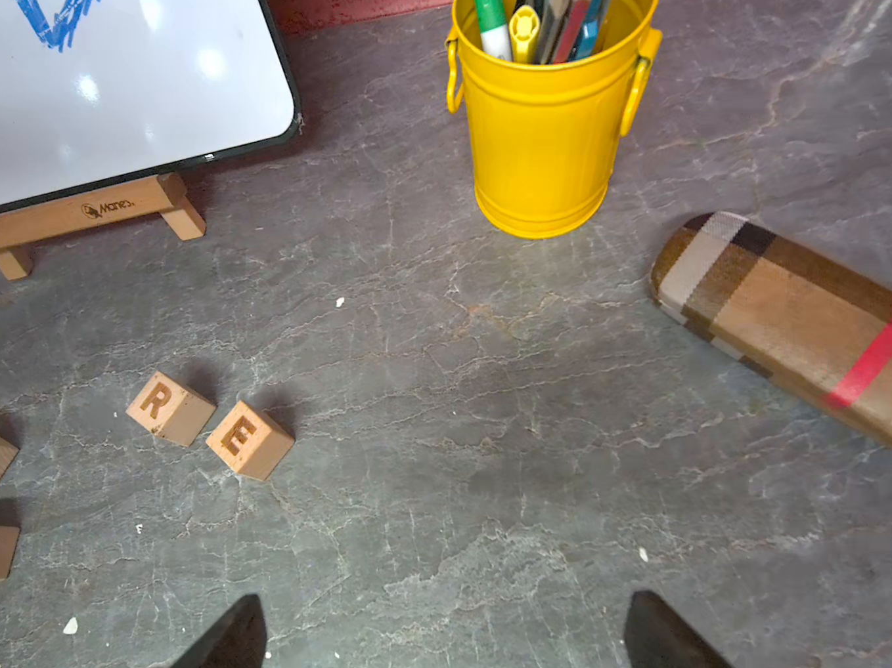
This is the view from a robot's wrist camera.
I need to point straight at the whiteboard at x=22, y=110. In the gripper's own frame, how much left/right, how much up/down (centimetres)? Left: 27.1 centimetres, up: 10.2 centimetres
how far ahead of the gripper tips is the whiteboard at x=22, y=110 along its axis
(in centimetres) Approx. 25.9 centimetres
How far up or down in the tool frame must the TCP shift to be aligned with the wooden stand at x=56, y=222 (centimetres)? Up: 3.8 centimetres
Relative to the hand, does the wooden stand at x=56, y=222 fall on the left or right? Left
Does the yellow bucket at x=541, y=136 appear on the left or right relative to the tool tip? Right
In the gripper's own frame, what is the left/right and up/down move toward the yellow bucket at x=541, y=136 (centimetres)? Right: 5.0 centimetres, up: 8.7 centimetres
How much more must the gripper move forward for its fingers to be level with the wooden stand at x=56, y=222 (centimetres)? Approx. 25.4 centimetres
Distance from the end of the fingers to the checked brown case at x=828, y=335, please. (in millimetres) Approx. 231 millimetres
